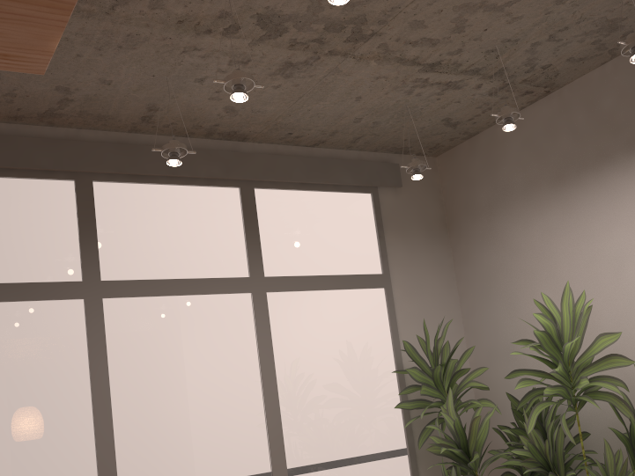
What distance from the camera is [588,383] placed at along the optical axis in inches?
142

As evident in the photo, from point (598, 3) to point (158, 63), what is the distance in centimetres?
220

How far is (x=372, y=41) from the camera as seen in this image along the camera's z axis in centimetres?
399

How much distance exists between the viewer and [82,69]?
12.9 ft

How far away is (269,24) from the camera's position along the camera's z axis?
12.1ft

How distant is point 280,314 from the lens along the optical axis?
16.3 ft

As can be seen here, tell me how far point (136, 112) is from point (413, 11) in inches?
66.9

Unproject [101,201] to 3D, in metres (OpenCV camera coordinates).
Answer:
(-1.24, -0.20, 4.58)

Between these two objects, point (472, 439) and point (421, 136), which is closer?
point (472, 439)

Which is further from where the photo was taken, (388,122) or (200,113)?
(388,122)

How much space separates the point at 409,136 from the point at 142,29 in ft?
7.64

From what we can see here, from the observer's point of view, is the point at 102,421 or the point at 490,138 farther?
the point at 490,138

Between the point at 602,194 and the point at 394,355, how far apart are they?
5.72 feet

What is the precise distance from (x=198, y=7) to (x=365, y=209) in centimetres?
233

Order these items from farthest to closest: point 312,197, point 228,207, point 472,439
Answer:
point 312,197 > point 228,207 > point 472,439

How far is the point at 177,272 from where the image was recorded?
185 inches

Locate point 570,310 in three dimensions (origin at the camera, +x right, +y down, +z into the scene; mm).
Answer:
(1323, 377, 3993)

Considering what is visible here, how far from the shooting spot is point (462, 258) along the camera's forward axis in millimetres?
5679

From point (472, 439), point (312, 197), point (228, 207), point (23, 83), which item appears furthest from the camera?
point (312, 197)

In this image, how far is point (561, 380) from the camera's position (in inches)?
159

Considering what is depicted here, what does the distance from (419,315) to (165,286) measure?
1862 millimetres

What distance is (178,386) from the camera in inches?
178

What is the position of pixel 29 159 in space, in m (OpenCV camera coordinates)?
(-1.58, -0.43, 4.41)
